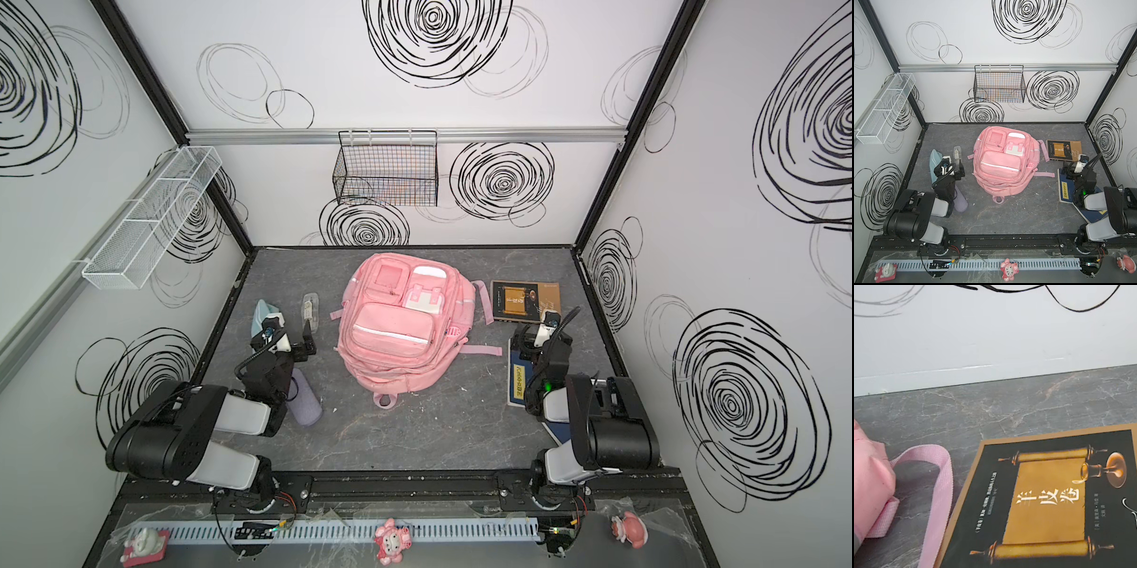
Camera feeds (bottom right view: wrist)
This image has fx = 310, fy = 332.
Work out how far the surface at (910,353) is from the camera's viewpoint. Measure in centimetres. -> 51.4
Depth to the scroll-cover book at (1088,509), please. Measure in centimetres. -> 22.5
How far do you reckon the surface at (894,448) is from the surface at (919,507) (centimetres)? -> 9.9
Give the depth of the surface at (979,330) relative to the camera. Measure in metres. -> 0.481
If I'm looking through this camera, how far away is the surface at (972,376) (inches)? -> 20.1
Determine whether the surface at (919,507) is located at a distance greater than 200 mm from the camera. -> yes
